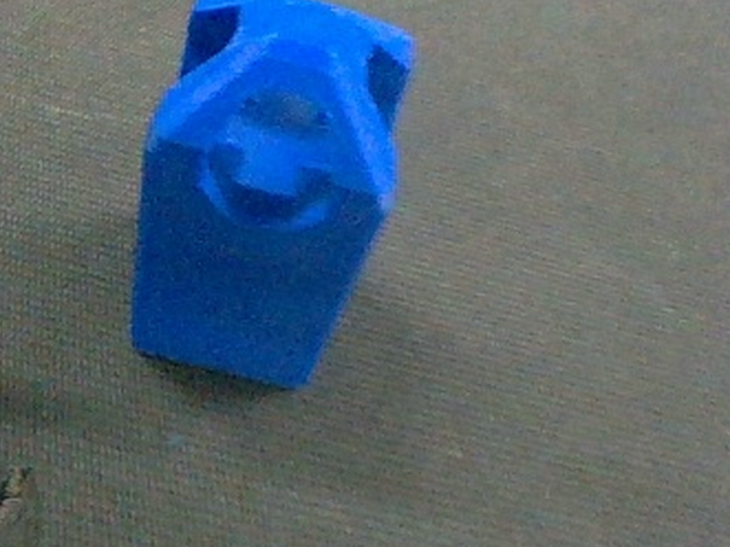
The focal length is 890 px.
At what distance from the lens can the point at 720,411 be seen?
0.838 feet

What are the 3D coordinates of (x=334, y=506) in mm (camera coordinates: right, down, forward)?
(-7, 55, 210)

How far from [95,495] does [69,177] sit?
0.297 feet

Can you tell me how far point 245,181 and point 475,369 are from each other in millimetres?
117

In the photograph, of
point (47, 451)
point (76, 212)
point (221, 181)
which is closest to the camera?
point (221, 181)

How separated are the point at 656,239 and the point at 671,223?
10mm

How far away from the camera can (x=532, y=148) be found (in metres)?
0.294

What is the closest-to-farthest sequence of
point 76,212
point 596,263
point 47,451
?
point 47,451
point 76,212
point 596,263

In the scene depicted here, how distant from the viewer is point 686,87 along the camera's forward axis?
33.6 cm

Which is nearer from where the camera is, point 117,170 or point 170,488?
point 170,488

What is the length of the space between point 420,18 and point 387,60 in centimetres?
15.3

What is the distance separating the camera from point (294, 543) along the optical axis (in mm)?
204

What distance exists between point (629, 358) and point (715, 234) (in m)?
0.066

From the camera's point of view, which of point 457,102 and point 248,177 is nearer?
point 248,177

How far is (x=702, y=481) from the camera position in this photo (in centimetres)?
24.1

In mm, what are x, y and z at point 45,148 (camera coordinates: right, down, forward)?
(-90, -35, 244)

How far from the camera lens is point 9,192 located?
0.233 metres

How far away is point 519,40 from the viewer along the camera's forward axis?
1.069 ft

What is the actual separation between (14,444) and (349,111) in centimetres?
11.3

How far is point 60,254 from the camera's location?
0.744 ft

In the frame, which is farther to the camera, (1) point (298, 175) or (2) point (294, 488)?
(2) point (294, 488)

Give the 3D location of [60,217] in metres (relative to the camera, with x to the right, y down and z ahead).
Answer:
(-0.082, -0.015, 0.233)

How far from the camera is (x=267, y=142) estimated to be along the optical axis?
152 mm
